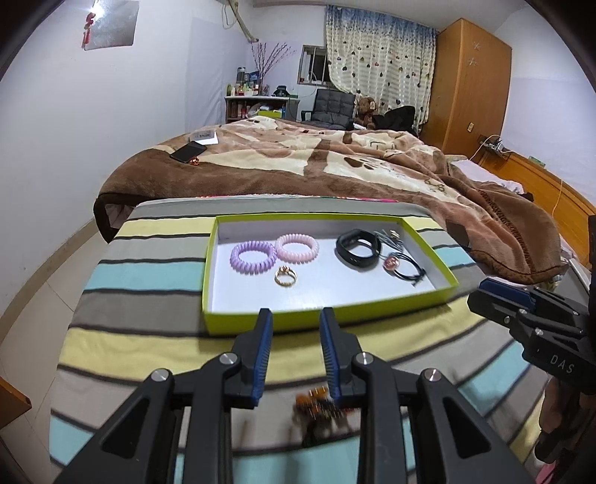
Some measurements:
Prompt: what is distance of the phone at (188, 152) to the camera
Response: 71.3 centimetres

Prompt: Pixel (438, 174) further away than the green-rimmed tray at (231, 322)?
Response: Yes

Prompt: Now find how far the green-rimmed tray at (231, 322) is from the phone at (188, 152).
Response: 77.0 centimetres

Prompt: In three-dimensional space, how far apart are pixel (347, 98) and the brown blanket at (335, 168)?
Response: 188.7 centimetres

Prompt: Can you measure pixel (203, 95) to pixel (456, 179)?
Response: 216.1 centimetres

